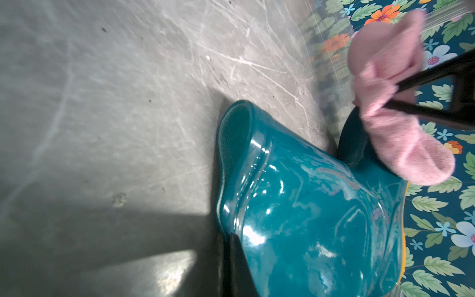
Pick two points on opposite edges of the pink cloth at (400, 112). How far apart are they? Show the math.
Actual size ~ 17.4 cm
Edge pixels: (382, 22), (415, 183)
Size in pixels = sqrt((415 - 382)**2 + (183 - 22)**2) = 164 px
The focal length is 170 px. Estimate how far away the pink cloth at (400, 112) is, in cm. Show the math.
Depth = focal length * actual size / size in pixels = 170 * 17.4 / 164 = 18.0 cm
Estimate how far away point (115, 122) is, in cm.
7.1
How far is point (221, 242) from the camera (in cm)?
8.5
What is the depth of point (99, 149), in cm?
6.7
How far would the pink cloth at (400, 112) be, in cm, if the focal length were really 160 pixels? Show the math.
Depth = focal length * actual size / size in pixels = 160 * 17.4 / 164 = 17.0 cm
